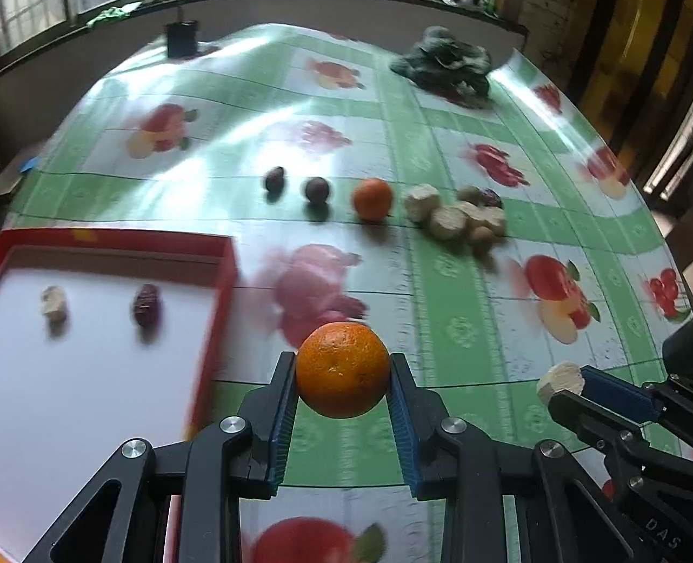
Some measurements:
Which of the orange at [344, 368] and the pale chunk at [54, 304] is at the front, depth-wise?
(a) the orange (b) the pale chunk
(a)

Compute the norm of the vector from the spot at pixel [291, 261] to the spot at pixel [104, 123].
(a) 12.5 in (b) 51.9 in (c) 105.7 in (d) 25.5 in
(a)

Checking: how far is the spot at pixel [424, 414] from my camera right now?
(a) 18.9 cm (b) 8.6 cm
(b)

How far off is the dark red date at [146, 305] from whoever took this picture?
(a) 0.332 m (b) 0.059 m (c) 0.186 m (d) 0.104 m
(c)

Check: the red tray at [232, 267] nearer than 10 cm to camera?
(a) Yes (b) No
(b)

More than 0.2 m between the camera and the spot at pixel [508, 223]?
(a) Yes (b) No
(a)

